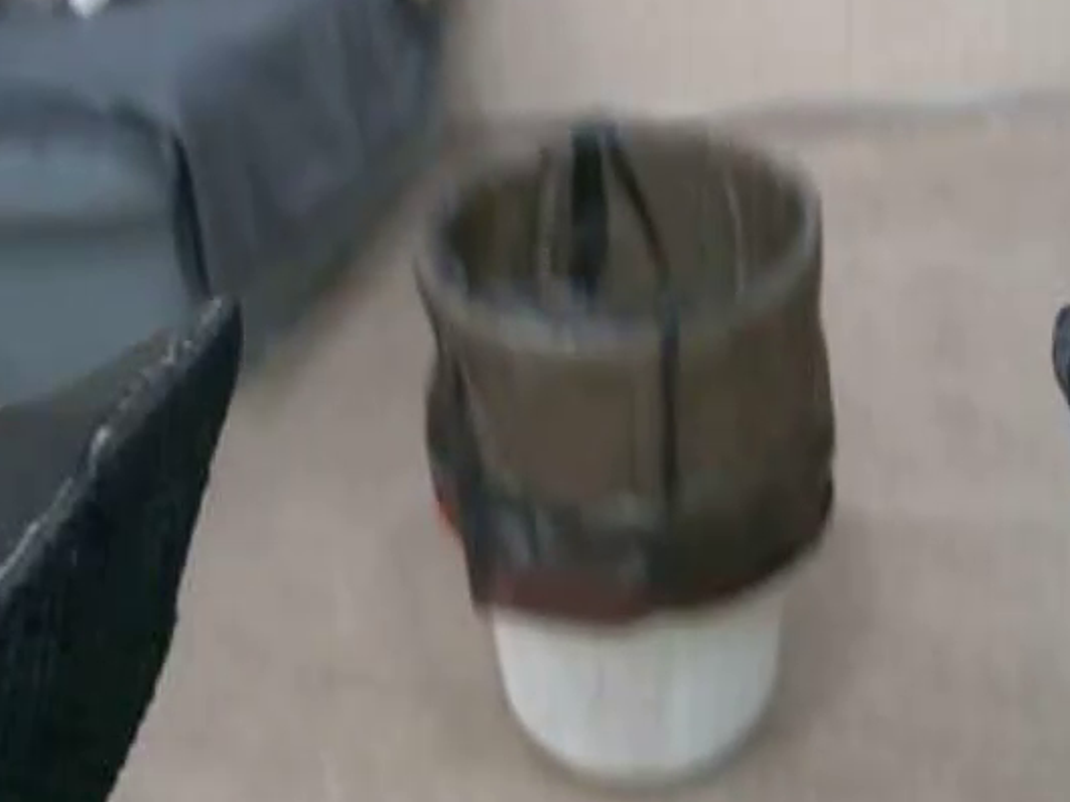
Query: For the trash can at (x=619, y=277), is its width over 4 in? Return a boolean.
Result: True
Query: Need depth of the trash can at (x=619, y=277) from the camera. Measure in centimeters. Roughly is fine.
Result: About 74 cm.
